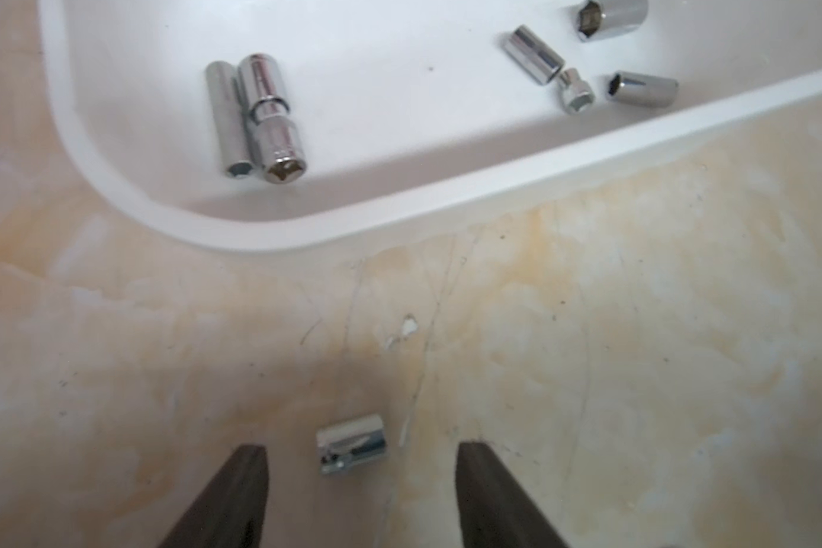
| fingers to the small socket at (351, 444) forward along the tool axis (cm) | 1.9 |
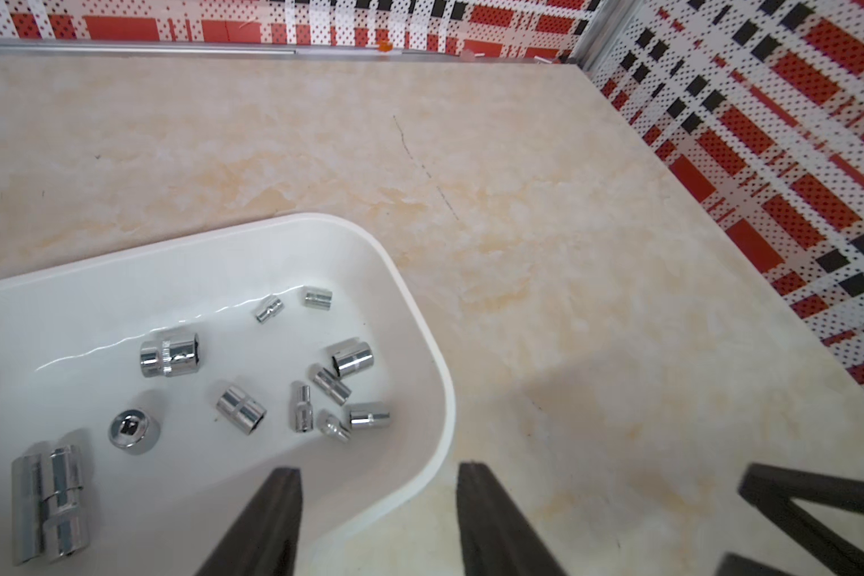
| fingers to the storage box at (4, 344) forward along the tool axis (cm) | 9.9 |
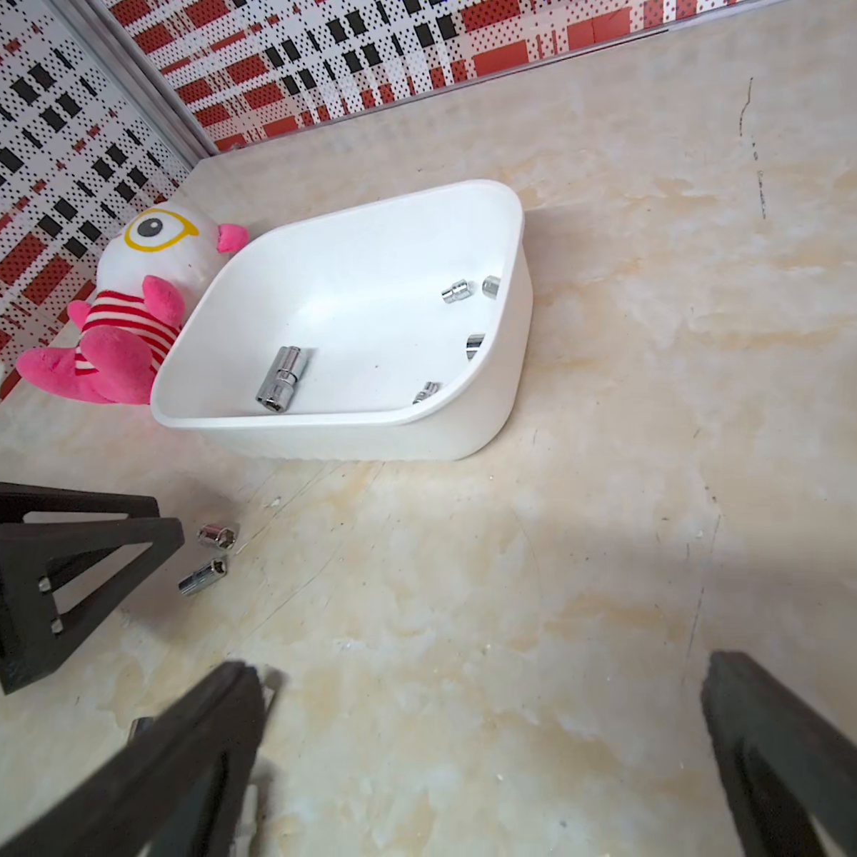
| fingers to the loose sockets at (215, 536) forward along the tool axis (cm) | 18.2 |
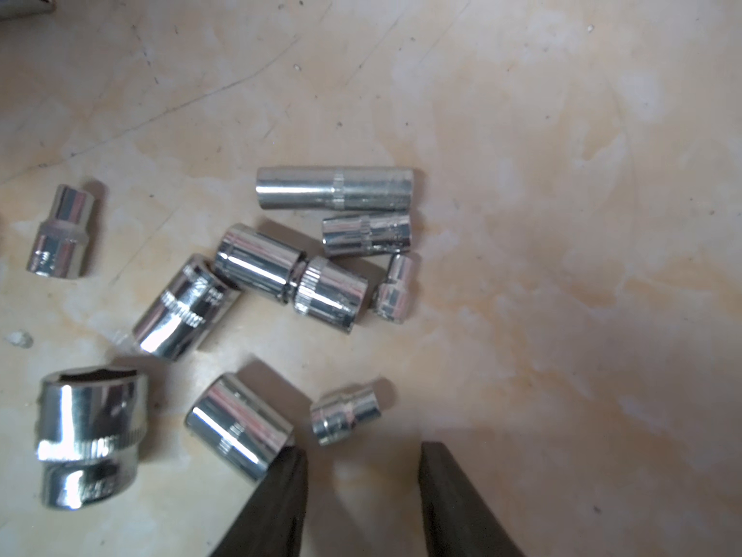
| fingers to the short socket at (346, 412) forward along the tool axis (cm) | 0.7 |
